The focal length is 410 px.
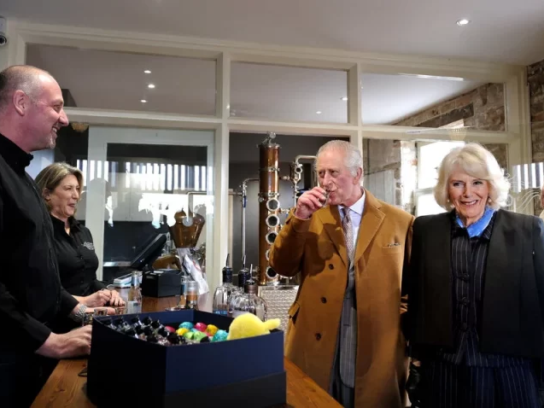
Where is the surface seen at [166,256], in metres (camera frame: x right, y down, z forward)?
(-0.75, 0.37, 2.90)

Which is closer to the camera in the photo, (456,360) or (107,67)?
(456,360)

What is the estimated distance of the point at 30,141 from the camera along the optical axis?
1278 millimetres

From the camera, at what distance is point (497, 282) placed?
4.85ft

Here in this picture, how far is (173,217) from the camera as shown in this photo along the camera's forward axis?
3.71 m

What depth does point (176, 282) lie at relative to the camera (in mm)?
2238

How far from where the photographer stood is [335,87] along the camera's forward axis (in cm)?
427

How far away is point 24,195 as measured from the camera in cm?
116

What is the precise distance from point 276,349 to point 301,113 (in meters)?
4.07

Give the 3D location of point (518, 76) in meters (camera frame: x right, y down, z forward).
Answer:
(2.50, -1.29, 4.35)

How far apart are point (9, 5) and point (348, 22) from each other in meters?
2.61

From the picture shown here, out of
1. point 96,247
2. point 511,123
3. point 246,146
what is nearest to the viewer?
point 96,247

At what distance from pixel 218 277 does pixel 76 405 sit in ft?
9.49

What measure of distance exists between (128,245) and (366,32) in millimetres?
2793

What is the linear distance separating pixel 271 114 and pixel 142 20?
1.48 m

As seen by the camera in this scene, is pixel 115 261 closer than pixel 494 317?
No

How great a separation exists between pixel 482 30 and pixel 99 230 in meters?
3.70

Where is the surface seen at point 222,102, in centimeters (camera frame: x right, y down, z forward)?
(-45, -93, 375)

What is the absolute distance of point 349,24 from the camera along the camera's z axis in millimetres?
3403

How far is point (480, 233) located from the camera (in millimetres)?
1579

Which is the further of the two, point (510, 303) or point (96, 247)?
point (96, 247)

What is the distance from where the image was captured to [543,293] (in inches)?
59.3

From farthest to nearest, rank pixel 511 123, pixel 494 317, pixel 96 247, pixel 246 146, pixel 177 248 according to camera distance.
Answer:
pixel 246 146 > pixel 511 123 > pixel 96 247 > pixel 177 248 > pixel 494 317
